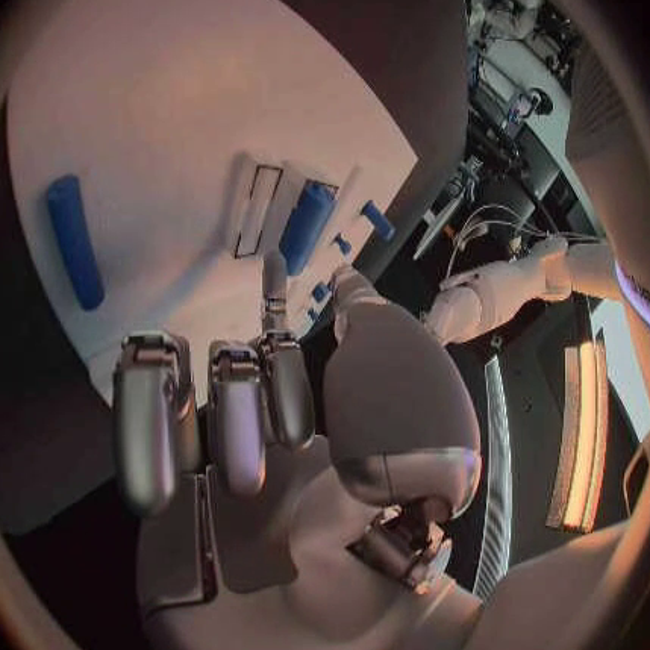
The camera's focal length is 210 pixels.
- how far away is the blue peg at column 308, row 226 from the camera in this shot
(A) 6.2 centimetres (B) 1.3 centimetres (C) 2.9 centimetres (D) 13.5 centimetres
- D
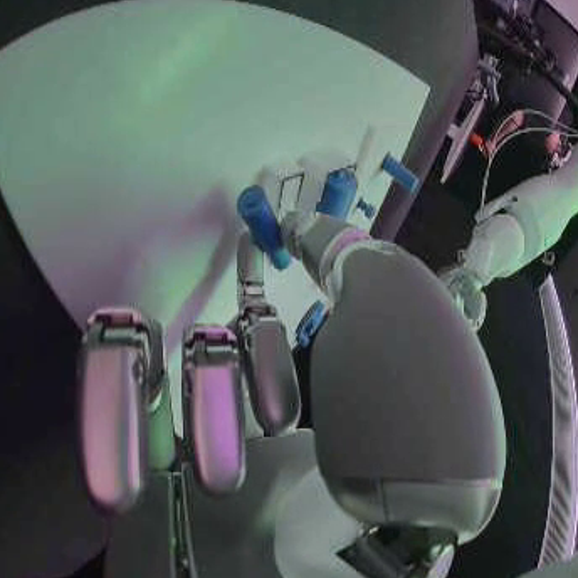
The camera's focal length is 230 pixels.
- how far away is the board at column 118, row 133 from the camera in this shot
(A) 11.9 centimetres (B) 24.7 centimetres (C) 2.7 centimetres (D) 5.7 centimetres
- D
